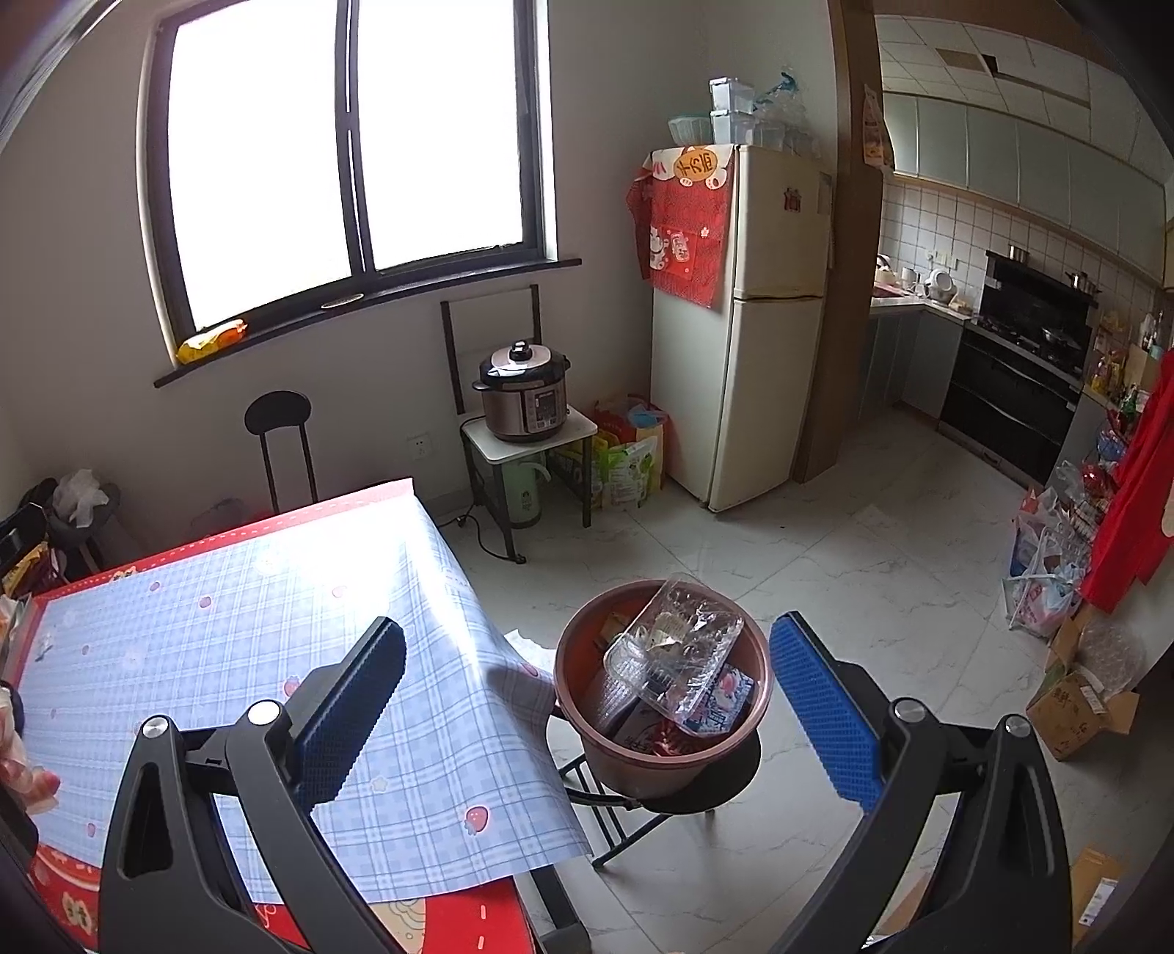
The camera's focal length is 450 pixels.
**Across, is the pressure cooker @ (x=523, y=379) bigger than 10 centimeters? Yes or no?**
Yes.

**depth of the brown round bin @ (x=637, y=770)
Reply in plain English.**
The camera sees the brown round bin @ (x=637, y=770) at a depth of 43.6 centimeters.

